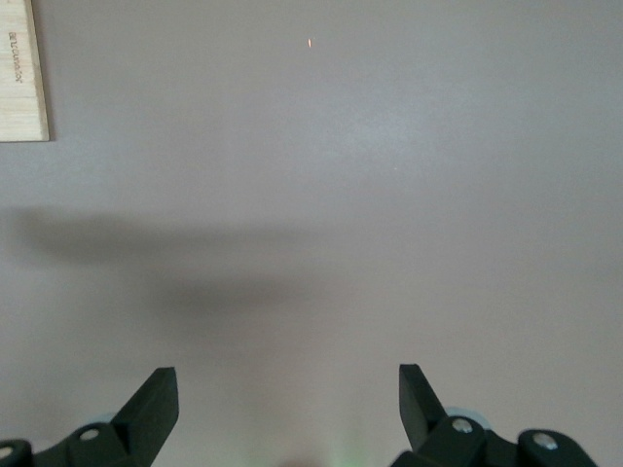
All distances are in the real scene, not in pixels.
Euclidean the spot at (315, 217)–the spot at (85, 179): 0.38 m.
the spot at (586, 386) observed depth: 0.65 m.
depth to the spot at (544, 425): 0.67 m.
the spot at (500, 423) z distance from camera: 0.67 m.
